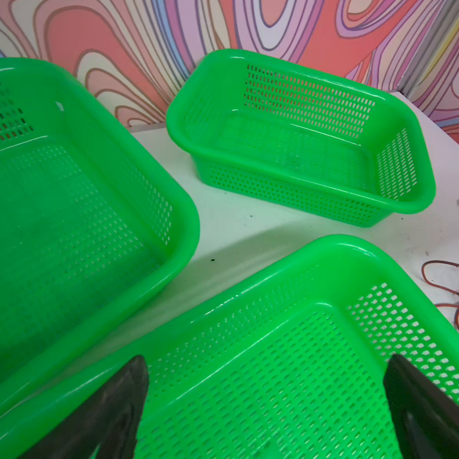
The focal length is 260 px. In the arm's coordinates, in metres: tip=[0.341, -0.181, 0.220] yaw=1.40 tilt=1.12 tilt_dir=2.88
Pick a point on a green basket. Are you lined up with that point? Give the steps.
Green basket: at (48, 225)
Spot straight below the gripper: (226, 412)
Gap right in the picture ≈ -0.237 m
Gap up in the picture ≈ 0.179 m
Picture right, in the arm's axes = (cos(yaw), sin(yaw)) = (cos(1.40), sin(1.40)) = (0.170, 0.985)
Picture up, in the arm's axes = (-sin(yaw), cos(yaw)) = (-0.985, 0.170)
Move = gap right × picture right + gap up × picture up = -0.237 × (0.170, 0.985) + 0.179 × (-0.985, 0.170) = (-0.217, -0.203) m
New position = tip + move = (0.341, -0.181) + (-0.217, -0.203) = (0.124, -0.384) m
Distance to move = √((-0.217)² + (-0.203)²) = 0.297 m
Lined up (within 0.02 m)? 0.297 ≥ 0.02, so no
